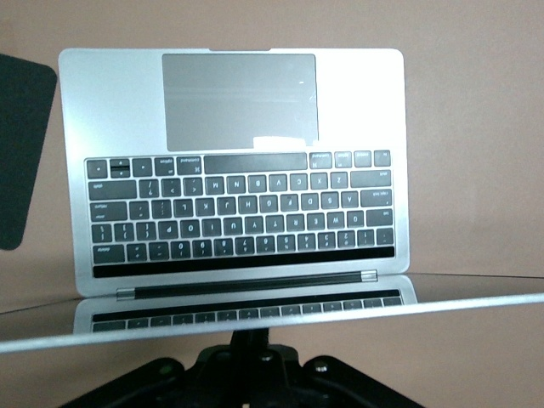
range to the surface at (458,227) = 0.322 metres
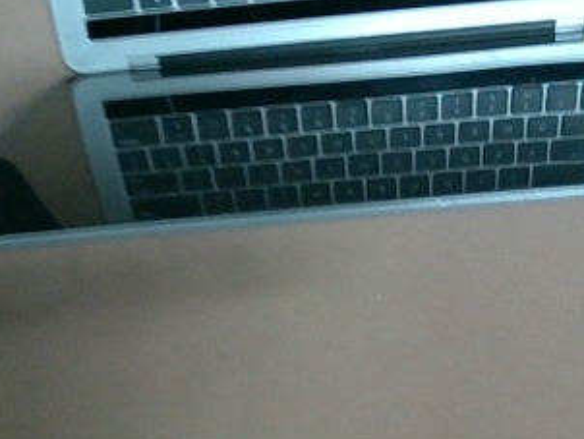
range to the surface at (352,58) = 0.375 metres
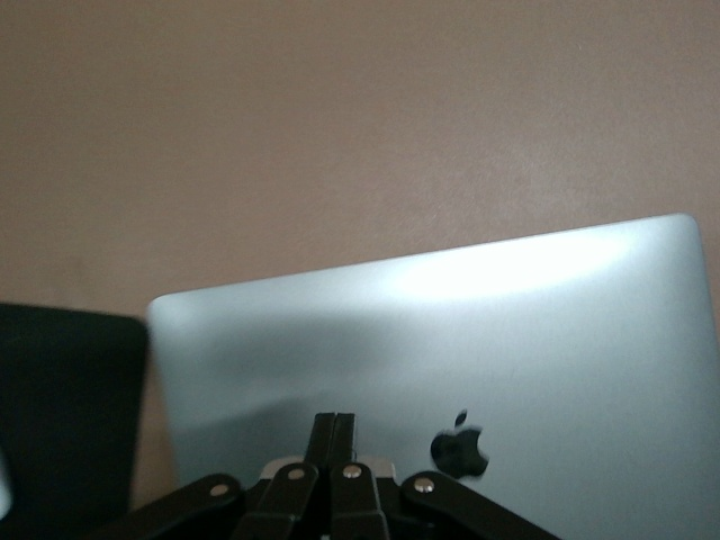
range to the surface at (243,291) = 0.238 metres
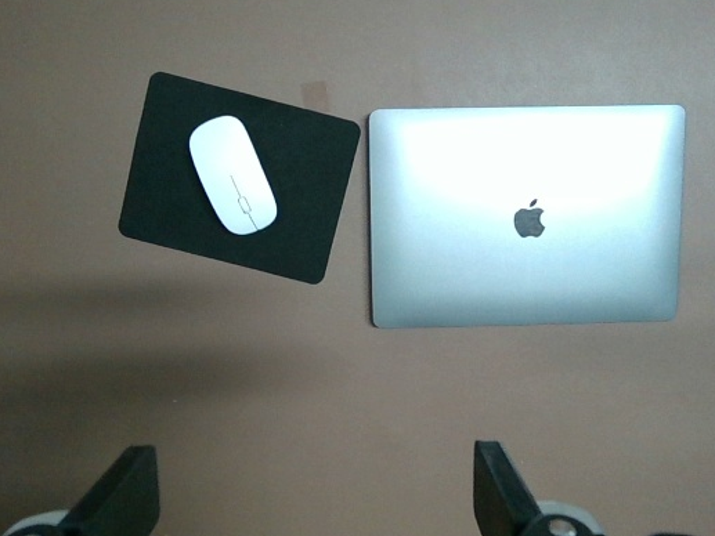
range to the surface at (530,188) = 0.513 metres
